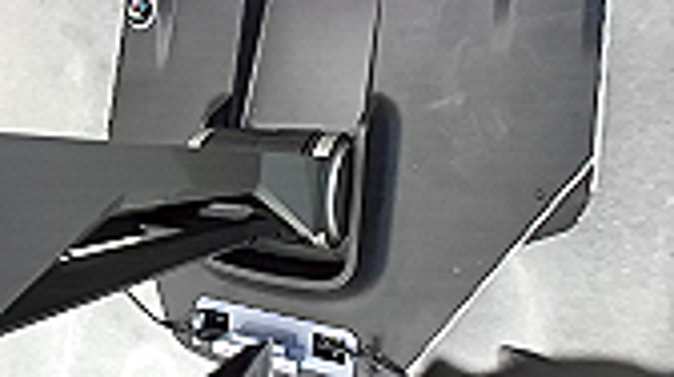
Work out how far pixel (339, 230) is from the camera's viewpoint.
About 35.1 cm

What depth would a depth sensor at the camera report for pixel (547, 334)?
About 62.1 cm

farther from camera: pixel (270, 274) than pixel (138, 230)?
Yep

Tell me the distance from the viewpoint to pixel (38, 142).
About 13.7 cm

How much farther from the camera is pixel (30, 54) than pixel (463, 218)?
About 67.0 cm

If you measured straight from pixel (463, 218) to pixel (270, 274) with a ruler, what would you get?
About 21.9 cm

